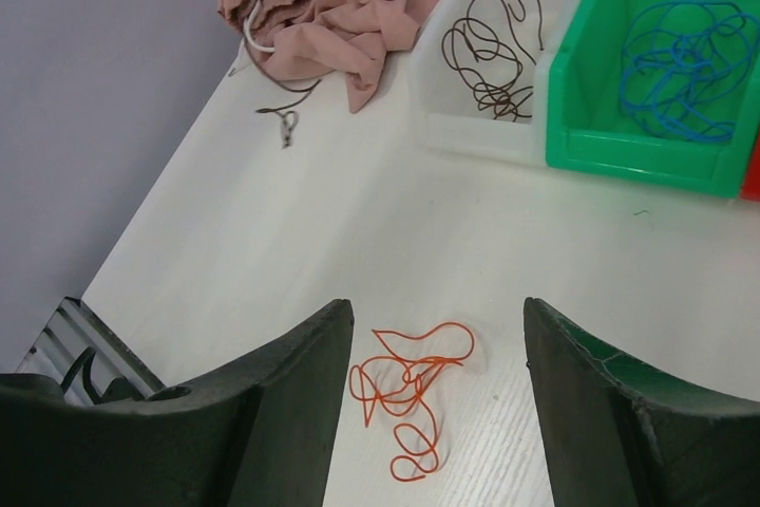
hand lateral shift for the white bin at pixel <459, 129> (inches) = 0.7 to the right
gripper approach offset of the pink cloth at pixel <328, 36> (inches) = 15.4
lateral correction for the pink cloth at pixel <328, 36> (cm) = 11.4 to the left
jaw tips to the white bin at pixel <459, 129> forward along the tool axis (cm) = 22.4
